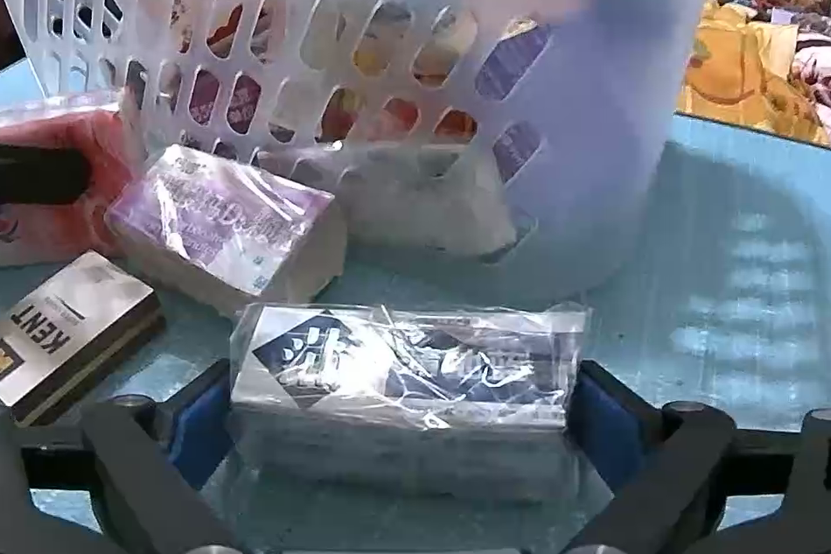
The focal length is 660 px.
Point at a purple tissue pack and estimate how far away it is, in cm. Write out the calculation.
Pixel: (224, 225)
Opposite edges: (203, 303), (251, 166)
Size in pixels = √((251 - 203)² + (303 - 166)²) = 145 px
Real size ≈ 4.3 cm
Distance from the camera = focal length × real size / size in pixels = 660 × 4.3 / 145 = 19.6 cm
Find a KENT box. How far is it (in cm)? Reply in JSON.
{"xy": [68, 335], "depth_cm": 16.5}
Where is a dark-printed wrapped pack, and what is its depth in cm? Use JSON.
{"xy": [408, 361], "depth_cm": 11.7}
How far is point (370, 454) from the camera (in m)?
0.115
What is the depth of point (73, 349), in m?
0.161
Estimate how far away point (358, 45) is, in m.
0.157
